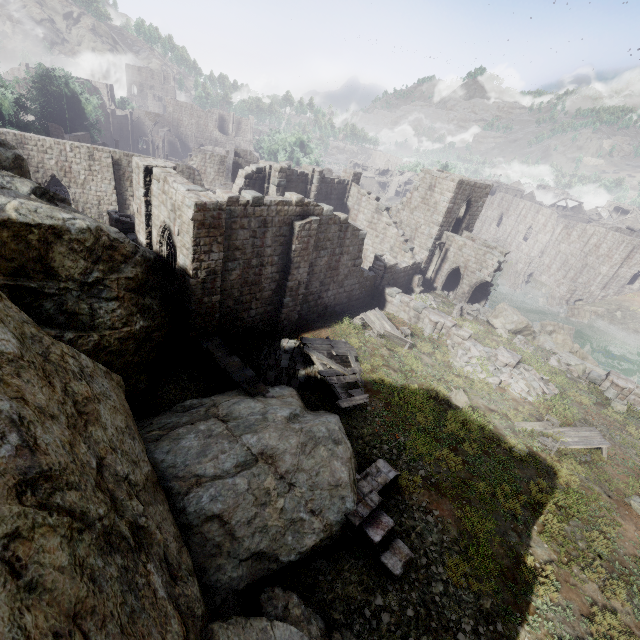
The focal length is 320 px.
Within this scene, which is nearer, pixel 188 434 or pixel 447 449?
pixel 188 434

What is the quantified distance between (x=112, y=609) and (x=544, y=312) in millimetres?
48218

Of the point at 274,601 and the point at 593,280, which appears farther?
the point at 593,280

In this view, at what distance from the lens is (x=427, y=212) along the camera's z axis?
3006 centimetres

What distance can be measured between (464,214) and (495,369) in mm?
18515

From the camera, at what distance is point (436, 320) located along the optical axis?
2089 cm

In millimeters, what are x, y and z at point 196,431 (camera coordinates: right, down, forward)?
(-3763, 3397, 9750)

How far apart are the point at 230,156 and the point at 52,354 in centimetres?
3705

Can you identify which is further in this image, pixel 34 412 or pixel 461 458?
pixel 461 458

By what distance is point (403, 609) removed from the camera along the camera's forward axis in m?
8.03

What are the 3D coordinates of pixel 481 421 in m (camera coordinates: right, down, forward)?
(7.19, 4.52, 14.25)

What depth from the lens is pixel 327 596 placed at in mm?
8008

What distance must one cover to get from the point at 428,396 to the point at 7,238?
53.5 feet

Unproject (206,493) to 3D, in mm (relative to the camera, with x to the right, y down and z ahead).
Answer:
(-2943, 4498, 8297)

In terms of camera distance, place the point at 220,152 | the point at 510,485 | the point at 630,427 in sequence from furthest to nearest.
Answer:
the point at 220,152, the point at 630,427, the point at 510,485

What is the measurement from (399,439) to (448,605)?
5.41 metres

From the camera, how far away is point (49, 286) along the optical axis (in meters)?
8.59

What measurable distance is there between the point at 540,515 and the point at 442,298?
20.8m

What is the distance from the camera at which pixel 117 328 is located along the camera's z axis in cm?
973

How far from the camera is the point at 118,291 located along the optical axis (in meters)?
10.1

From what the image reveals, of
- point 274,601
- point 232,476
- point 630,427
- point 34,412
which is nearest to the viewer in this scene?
point 34,412

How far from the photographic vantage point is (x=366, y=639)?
7418 millimetres

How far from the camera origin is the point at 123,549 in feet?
17.2
